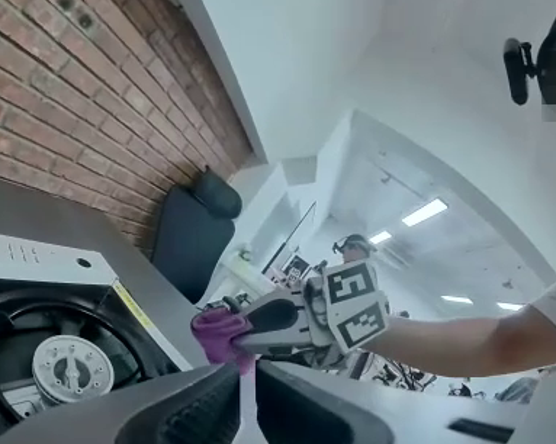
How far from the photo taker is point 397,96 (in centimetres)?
148.8

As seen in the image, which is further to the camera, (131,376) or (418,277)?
(418,277)

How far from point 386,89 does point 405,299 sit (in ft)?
16.447

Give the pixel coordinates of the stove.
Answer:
(15, 354)

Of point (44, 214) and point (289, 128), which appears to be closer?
point (44, 214)

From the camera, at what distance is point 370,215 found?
4883mm

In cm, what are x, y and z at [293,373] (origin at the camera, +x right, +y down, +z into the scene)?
(0.9, 6.5, 8.2)

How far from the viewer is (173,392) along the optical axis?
5.7 centimetres

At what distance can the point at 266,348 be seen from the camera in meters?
0.242

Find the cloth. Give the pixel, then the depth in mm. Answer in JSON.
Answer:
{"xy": [214, 333], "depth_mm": 243}

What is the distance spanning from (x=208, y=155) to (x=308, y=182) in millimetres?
859

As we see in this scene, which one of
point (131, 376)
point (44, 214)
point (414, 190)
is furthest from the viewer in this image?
point (414, 190)

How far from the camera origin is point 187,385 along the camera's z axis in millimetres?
64

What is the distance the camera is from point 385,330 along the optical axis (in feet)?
0.774

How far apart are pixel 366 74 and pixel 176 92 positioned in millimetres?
1514

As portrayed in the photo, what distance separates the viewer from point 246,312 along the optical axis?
0.284 meters

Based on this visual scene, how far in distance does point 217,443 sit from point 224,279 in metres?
1.449

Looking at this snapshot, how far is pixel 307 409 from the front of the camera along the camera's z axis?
0.062 m

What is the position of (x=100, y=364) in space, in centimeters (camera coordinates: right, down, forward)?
(-14.9, 12.0, 12.5)
